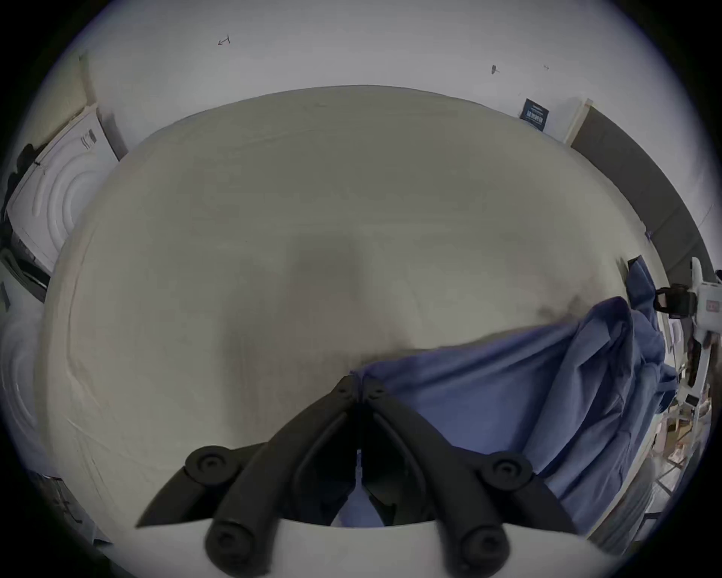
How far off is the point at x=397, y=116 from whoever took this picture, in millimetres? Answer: 306
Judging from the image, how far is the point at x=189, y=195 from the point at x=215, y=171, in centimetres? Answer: 5.0
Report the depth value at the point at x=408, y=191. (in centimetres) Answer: 18.6
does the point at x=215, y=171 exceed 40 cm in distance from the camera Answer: no
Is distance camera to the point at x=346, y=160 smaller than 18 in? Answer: yes
